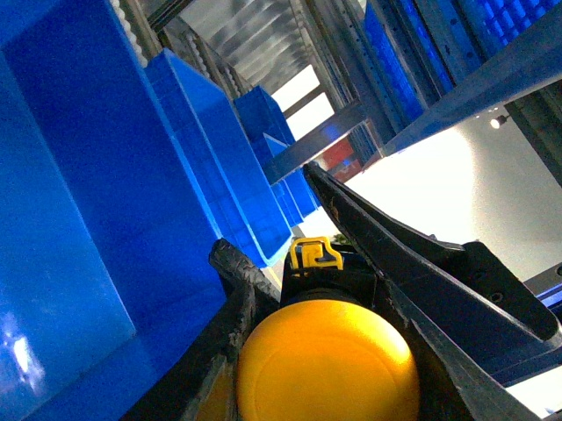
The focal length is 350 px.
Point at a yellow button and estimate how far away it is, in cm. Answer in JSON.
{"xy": [325, 360], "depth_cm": 6.8}
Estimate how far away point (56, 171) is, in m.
0.45
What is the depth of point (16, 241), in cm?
36.2
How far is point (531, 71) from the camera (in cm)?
18.6
